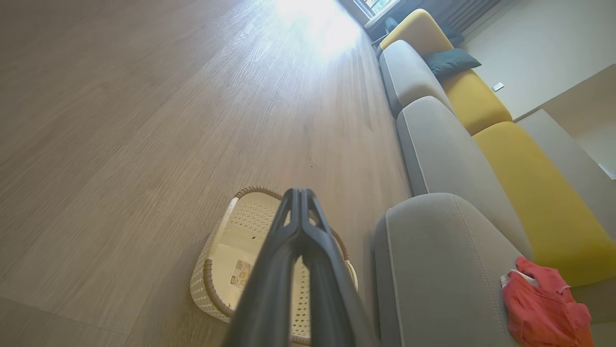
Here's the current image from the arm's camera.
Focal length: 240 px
What's the camera's distance to the surface at <236, 18> (millimeters)? Just the number.
1065
So how far away from us is the surface at <379, 285> in this picture (millimeters)? Just the number.
705
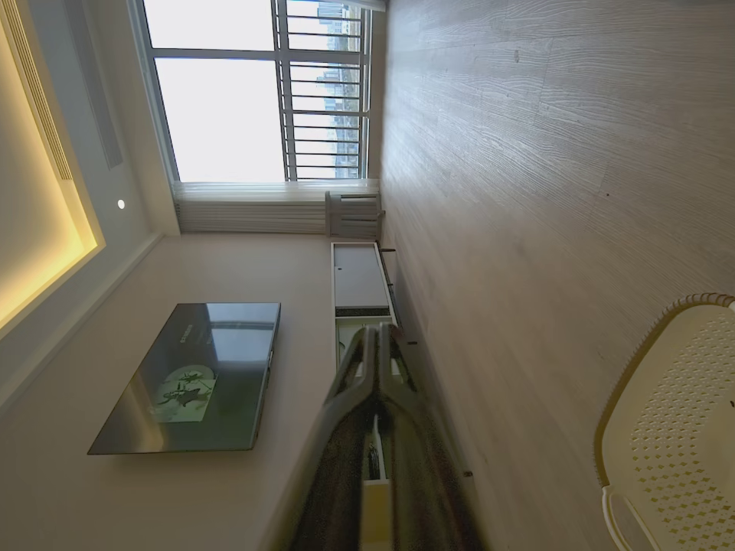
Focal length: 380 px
What's the camera's distance to the surface at <390, 66> (millimeters)? Just the number.
2908
So how far away from us is the surface at <222, 105> in this picture (millimeters)? Just the number.
3927
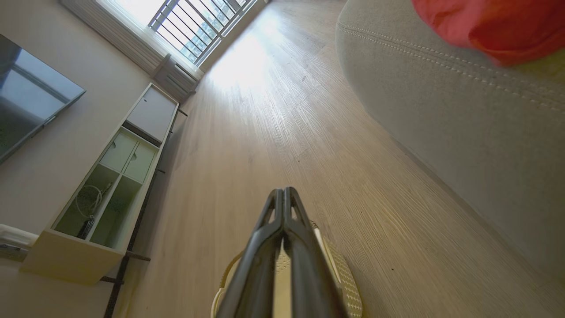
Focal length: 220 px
What's the camera's distance to the surface at <457, 305> (millimeters)? Just the number.
340
So how far away from us is the surface at <227, 196> in this picture (millimeters)? Just the number.
1015
